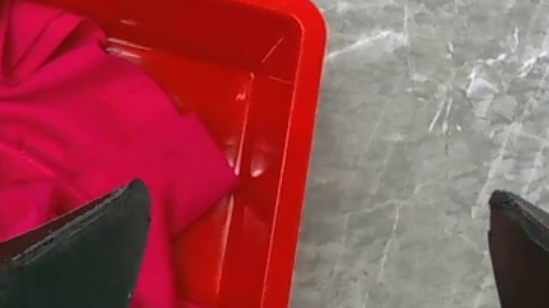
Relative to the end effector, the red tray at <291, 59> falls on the left.
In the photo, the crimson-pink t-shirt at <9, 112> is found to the left of the gripper.
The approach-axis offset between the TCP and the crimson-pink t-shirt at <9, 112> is 4.2 in.
